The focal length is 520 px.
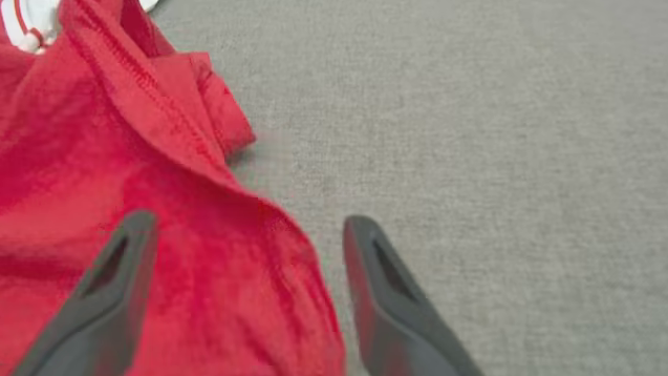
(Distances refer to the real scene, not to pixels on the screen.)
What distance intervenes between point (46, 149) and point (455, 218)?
0.147m

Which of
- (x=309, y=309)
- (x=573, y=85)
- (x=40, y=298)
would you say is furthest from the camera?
(x=573, y=85)

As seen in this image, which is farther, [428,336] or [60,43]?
[60,43]

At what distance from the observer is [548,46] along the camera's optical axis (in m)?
0.262

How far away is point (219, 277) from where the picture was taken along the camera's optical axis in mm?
150

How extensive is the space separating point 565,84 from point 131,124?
7.24 inches

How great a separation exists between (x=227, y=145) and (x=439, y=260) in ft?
0.292

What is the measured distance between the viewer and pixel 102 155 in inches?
6.83

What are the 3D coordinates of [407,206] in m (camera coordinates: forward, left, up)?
(0.187, -0.025, -0.006)

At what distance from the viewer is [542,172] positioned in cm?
19.8

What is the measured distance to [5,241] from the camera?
0.480 feet

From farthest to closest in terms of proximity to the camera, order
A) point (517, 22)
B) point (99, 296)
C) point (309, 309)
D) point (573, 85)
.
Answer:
point (517, 22) → point (573, 85) → point (309, 309) → point (99, 296)

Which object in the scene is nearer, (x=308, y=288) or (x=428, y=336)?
(x=428, y=336)

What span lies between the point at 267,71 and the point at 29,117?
0.390 feet

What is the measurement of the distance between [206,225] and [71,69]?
7.7 cm

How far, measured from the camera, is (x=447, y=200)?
18.9 cm

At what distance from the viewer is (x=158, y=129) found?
0.164m

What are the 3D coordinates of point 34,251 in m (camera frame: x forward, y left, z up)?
(0.147, 0.093, -0.020)

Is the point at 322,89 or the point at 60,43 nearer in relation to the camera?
the point at 60,43

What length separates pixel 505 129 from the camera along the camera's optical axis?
0.216 metres

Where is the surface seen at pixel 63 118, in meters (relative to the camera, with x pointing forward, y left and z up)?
(0.172, 0.097, 0.026)

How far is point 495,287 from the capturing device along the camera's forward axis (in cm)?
16.5

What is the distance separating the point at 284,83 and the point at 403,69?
0.056 m
